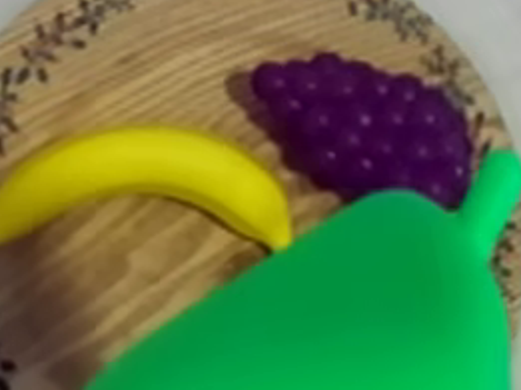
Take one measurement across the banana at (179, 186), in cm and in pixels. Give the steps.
Real span ≈ 14.0 cm
Opposite edges: (1, 184), (281, 188)
Span in the image = √((281 − 1)² + (188 − 184)²) = 280 px
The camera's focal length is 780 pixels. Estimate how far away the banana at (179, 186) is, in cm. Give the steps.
Distance = focal length × real span ÷ span in the image = 780 × 14.0 ÷ 280 = 39.0 cm
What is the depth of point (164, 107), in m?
0.40
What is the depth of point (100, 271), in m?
0.40
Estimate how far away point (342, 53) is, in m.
0.42
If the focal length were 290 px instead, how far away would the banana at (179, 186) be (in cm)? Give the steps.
Distance = focal length × real span ÷ span in the image = 290 × 14.0 ÷ 280 = 14.5 cm
